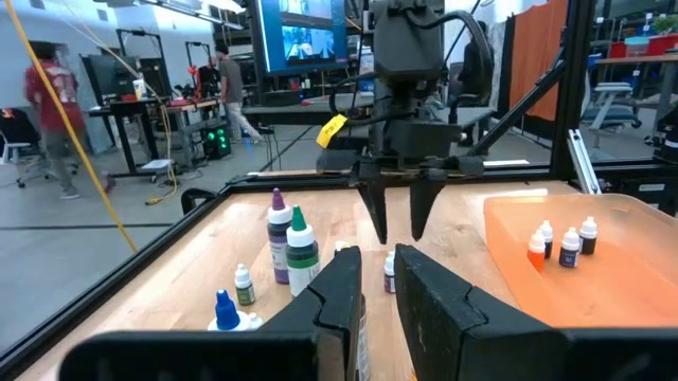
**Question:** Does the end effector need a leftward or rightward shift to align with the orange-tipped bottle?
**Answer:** The orange-tipped bottle? right.

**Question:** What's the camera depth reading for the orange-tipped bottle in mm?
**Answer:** Its depth is about 431 mm.

